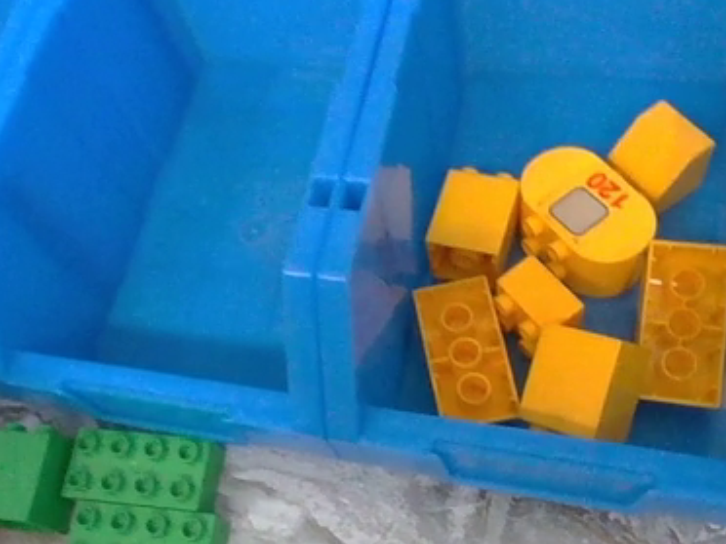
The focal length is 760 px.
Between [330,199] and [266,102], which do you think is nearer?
[330,199]

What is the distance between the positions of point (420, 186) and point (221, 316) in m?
0.116

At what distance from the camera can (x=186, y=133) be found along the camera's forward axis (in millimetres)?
427

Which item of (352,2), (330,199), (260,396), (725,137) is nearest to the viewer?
(330,199)

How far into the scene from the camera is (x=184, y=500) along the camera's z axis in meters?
0.304

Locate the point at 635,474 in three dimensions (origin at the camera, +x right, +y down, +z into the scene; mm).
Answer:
(90, 67, 248)

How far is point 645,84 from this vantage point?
389mm

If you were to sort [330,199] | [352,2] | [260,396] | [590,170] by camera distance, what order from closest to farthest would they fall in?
[330,199] → [260,396] → [590,170] → [352,2]

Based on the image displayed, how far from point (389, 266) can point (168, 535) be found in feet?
0.464

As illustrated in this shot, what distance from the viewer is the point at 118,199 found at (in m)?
0.374

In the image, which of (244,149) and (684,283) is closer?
(684,283)

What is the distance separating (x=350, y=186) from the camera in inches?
10.08

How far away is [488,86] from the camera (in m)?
0.402

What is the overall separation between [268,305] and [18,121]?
13.3 centimetres

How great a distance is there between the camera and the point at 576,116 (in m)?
0.387

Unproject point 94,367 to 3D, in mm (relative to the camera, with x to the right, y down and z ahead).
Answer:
(-109, 39, 303)

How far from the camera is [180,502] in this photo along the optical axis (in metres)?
0.305

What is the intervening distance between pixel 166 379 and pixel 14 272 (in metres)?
0.079

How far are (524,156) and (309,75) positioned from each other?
0.432ft

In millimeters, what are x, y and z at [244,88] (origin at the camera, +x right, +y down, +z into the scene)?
(-66, -102, 436)

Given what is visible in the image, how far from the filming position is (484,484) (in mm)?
282

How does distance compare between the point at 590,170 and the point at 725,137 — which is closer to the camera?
the point at 590,170

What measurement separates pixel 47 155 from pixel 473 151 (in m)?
0.198
